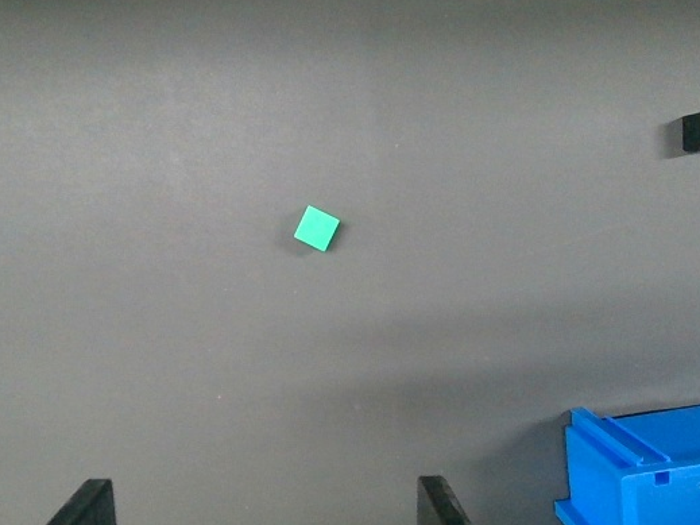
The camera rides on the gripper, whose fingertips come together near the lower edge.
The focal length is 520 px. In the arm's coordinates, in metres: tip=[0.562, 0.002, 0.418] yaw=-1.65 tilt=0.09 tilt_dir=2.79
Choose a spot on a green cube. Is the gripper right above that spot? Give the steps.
Green cube: pixel (317, 228)
Going straight down, the gripper lands at: (300, 304)
Error right in the image ≈ 0.019 m
Error up in the image ≈ 0.084 m
Image right, in the arm's axes = (cos(yaw), sin(yaw)) = (cos(-1.65), sin(-1.65)) = (-0.079, -0.997)
Image up, in the arm's axes = (-sin(yaw), cos(yaw)) = (0.997, -0.079)
Move = error right × image right + error up × image up = 0.019 × (-0.079, -0.997) + 0.084 × (0.997, -0.079) = (0.082, -0.026) m
Goal = tip + move = (0.562, 0.002) + (0.082, -0.026) = (0.644, -0.024) m
Length of the move = √(0.082² + (-0.026)²) = 0.086 m
Lined up (within 0.02 m)? 0.086 ≥ 0.02, so no
